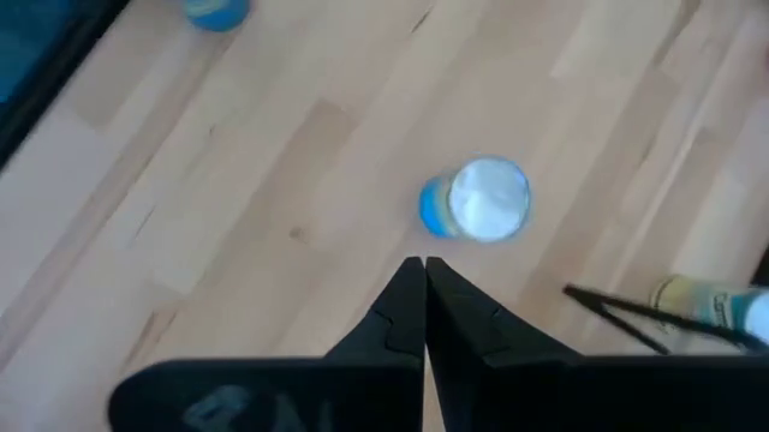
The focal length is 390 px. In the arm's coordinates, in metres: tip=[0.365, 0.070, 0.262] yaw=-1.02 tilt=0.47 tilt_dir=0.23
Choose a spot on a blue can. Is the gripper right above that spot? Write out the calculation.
Blue can: pixel (474, 198)
Going straight down, the gripper lands at: (349, 257)
Offset right in the image ≈ 0.084 m
Offset up in the image ≈ 0.047 m
Image right, in the arm's axes = (cos(yaw), sin(yaw)) = (cos(-1.02), sin(-1.02)) = (0.523, -0.852)
Image up, in the arm's axes = (-sin(yaw), cos(yaw)) = (0.852, 0.523)
Move = offset right × image right + offset up × image up = 0.084 × (0.523, -0.852) + 0.047 × (0.852, 0.523) = (0.084, -0.047) m
Target = tip + move = (0.365, 0.070) + (0.084, -0.047) = (0.449, 0.023) m
Length of the move = √(0.084² + (-0.047)²) = 0.096 m
Lined up (within 0.02 m)? 0.096 ≥ 0.02, so no
